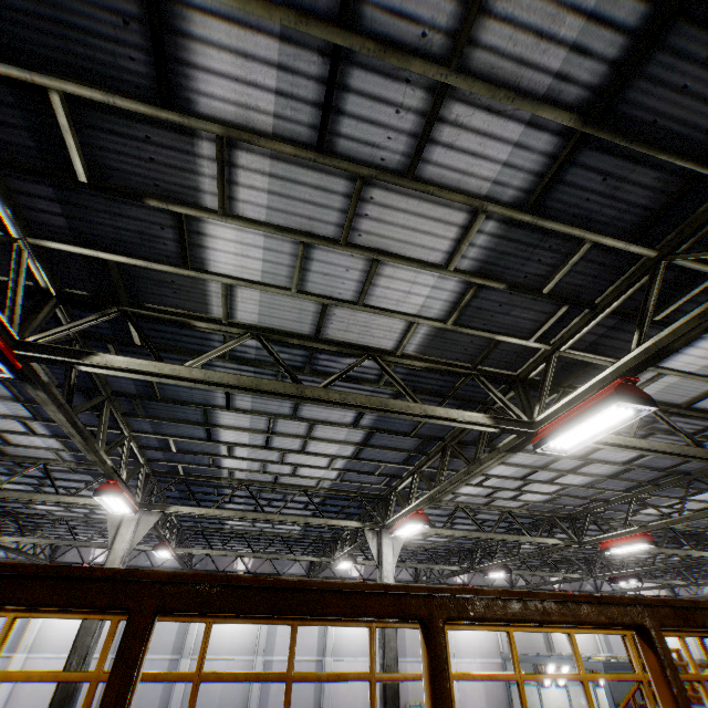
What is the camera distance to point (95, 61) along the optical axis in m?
3.03

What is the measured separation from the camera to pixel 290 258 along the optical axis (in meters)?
4.59

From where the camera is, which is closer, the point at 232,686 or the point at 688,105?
the point at 688,105

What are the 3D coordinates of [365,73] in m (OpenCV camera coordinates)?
(0.10, -2.42, 3.06)

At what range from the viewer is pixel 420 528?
32.1 ft

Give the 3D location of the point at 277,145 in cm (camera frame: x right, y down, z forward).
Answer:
(-75, -204, 346)

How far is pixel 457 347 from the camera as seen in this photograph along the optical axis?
235 inches

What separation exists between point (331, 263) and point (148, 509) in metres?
9.75

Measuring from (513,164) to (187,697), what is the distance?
27.2 metres

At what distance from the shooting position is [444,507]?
532 inches

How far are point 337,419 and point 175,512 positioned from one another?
6231mm

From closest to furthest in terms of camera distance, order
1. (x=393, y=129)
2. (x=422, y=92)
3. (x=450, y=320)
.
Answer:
(x=422, y=92), (x=393, y=129), (x=450, y=320)

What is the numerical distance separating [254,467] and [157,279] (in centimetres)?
720

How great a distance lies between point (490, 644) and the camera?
23734 mm

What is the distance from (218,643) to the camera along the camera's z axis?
2025 cm

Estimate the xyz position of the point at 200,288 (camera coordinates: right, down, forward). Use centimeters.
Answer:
(-218, -94, 503)

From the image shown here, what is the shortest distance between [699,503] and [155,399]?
17706 millimetres

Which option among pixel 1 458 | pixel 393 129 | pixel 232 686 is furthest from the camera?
pixel 232 686

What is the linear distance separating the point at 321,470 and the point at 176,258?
7.83m

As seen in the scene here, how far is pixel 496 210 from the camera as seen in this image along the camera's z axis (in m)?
3.94

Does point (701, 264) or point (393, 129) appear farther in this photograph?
point (701, 264)

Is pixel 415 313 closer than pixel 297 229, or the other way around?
pixel 297 229

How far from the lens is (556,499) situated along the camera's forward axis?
1222 centimetres
